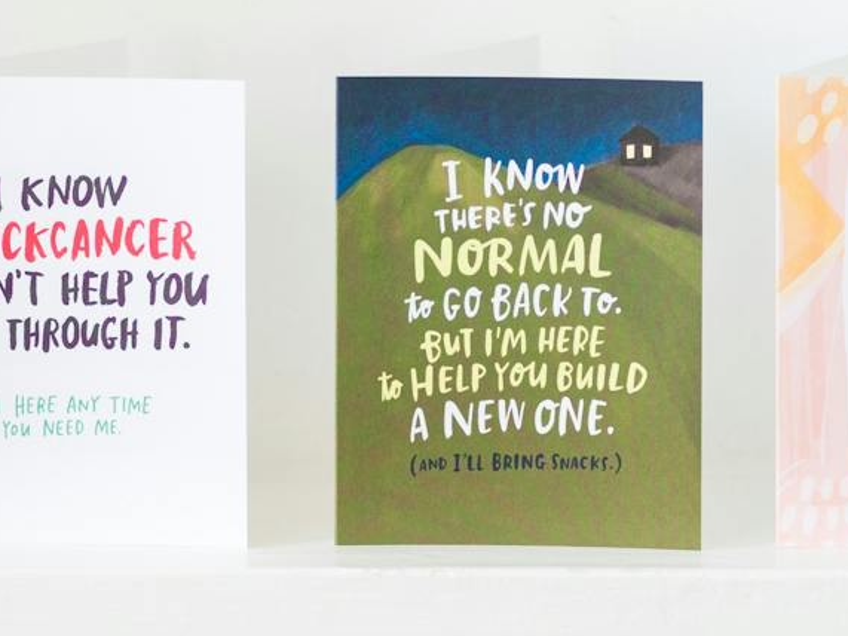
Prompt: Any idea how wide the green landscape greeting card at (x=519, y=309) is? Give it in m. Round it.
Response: 0.11 m.

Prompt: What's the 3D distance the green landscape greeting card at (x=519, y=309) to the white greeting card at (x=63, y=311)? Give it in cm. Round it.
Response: 14 cm.

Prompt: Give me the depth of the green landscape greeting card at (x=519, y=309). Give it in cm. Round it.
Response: 83 cm.

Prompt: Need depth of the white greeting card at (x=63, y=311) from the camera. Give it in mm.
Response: 826 mm.

